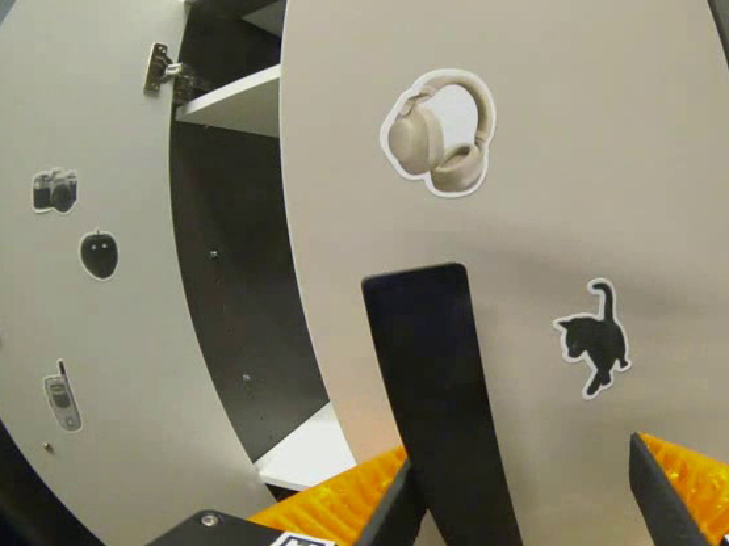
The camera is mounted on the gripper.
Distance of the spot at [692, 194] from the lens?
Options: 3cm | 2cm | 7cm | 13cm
13cm
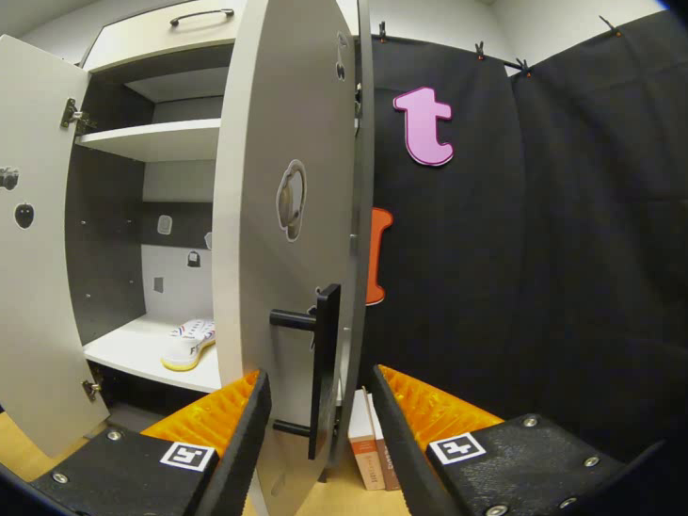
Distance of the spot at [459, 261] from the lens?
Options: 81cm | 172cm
81cm
